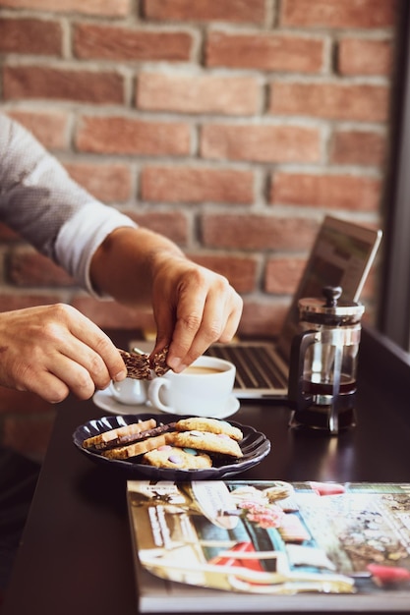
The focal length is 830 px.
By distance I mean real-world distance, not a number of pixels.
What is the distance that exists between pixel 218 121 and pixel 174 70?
127 millimetres

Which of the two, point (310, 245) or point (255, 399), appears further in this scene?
point (310, 245)

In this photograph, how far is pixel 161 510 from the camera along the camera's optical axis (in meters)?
0.73

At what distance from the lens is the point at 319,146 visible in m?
1.63

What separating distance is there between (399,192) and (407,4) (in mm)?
354

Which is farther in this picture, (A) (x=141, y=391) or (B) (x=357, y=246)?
(B) (x=357, y=246)

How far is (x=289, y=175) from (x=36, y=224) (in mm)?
500

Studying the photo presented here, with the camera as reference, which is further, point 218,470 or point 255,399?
point 255,399

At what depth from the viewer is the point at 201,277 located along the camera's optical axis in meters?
1.09

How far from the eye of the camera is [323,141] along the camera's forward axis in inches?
64.1

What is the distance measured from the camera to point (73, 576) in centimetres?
66

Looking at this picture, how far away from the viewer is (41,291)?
164 cm

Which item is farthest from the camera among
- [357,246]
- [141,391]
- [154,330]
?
[154,330]

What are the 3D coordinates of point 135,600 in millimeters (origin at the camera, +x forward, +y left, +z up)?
(624, 53, -221)

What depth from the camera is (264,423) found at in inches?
42.1

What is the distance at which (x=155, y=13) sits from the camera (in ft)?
5.09

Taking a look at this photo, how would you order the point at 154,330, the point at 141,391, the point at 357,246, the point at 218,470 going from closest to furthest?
1. the point at 218,470
2. the point at 141,391
3. the point at 357,246
4. the point at 154,330

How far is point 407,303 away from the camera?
1.69 meters

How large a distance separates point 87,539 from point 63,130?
103 cm

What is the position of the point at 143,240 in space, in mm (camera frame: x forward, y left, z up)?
(1401, 105, 114)

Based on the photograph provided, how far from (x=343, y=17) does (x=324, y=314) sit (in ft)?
2.60

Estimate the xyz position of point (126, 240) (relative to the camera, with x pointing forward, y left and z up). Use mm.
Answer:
(1425, 135, 116)

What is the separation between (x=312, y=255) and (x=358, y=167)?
0.25m
